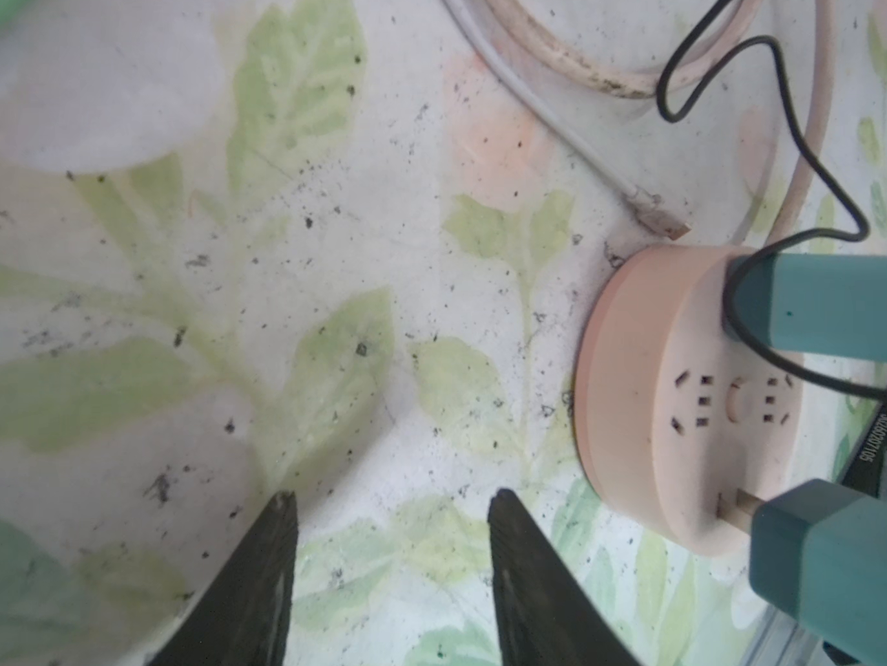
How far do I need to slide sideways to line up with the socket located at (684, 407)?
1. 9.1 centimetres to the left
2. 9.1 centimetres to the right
2
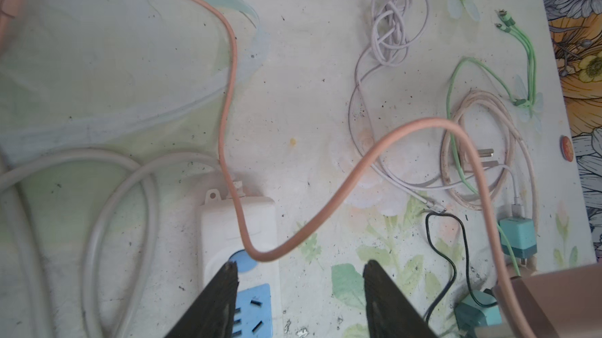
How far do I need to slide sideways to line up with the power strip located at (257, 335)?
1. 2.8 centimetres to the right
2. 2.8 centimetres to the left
2
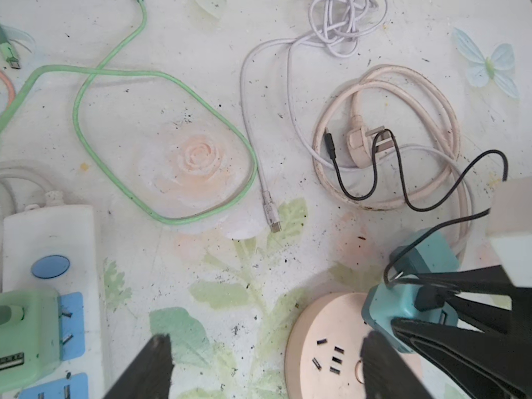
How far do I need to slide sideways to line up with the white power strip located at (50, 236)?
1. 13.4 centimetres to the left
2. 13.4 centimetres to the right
1
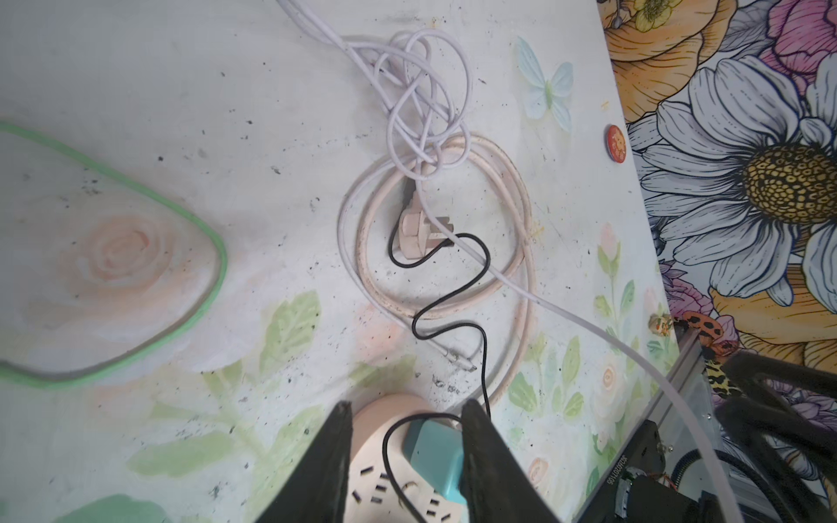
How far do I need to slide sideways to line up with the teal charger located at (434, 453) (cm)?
1.6 centimetres to the right
